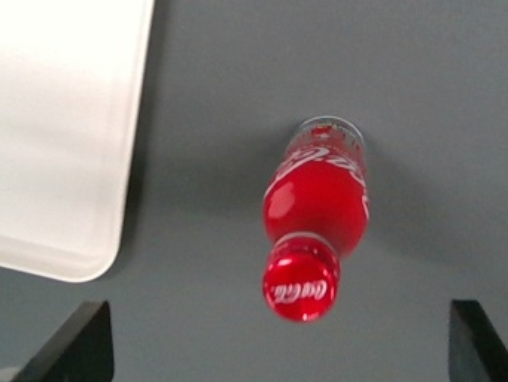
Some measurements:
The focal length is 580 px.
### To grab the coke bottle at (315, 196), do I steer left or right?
Right.

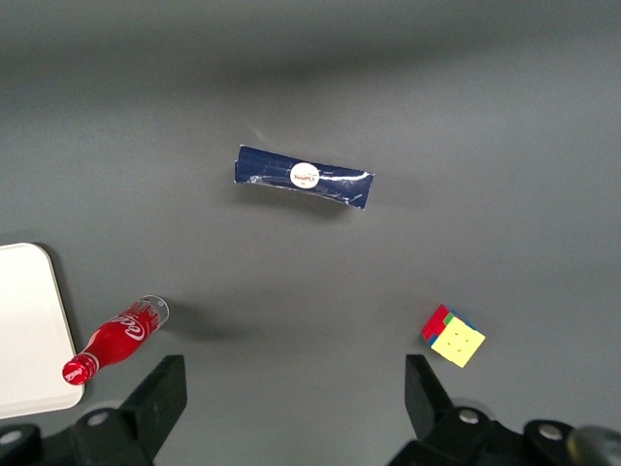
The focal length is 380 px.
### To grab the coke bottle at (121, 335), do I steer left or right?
Left.

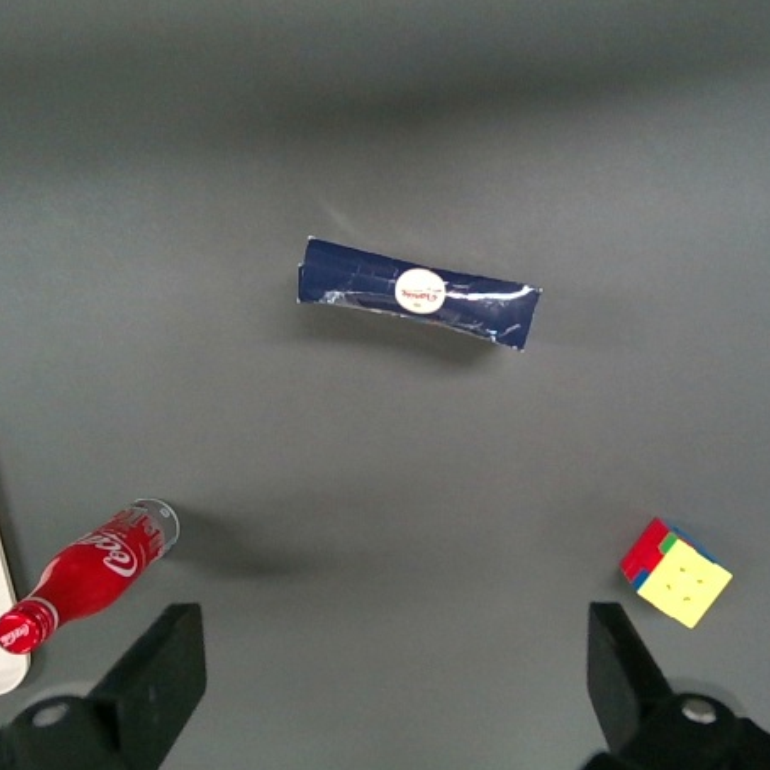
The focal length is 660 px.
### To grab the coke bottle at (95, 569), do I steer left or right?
Left.

